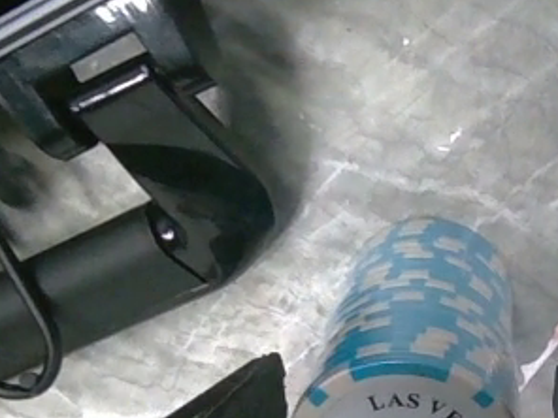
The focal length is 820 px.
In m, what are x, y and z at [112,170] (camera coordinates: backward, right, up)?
(-0.200, -0.037, 0.008)

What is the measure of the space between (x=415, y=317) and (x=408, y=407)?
1.7 centimetres

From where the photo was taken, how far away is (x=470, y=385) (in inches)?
4.84

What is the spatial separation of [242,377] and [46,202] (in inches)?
3.68

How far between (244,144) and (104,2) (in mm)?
59

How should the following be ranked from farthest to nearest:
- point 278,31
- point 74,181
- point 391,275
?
point 74,181
point 278,31
point 391,275

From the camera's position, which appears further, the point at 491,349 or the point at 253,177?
the point at 253,177

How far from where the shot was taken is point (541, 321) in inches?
7.41

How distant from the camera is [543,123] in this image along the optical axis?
0.573 ft

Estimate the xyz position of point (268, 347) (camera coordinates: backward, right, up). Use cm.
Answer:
(-20.7, -0.2, -3.5)

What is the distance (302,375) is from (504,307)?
0.217 ft

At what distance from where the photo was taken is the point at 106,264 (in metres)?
0.18

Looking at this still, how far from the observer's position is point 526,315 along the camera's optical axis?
189 mm

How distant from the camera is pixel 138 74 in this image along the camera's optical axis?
148mm

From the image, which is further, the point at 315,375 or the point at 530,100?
the point at 530,100

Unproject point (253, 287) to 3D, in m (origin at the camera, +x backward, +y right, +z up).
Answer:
(-0.203, -0.005, -0.019)

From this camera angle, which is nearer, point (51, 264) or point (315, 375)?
point (315, 375)

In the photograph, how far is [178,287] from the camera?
18.7 cm

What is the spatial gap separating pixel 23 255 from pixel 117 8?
9.2cm

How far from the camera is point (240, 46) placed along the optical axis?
185 mm

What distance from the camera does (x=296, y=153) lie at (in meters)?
0.19

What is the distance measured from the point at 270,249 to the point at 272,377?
0.208 feet

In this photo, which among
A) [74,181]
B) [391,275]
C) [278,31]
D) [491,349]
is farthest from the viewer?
[74,181]
